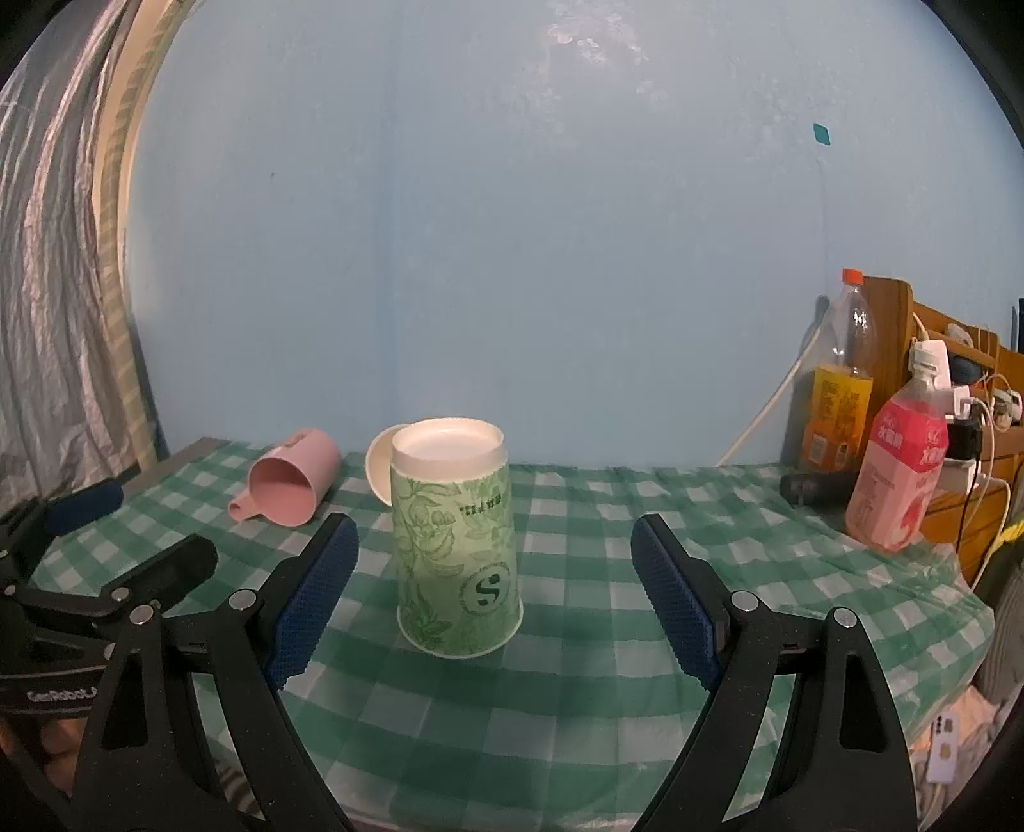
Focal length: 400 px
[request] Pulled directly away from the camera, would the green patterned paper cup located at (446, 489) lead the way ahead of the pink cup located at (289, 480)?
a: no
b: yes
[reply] a
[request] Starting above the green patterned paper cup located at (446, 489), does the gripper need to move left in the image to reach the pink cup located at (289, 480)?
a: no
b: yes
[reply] b
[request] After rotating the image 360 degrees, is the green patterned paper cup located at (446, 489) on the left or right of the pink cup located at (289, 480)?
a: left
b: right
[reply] b
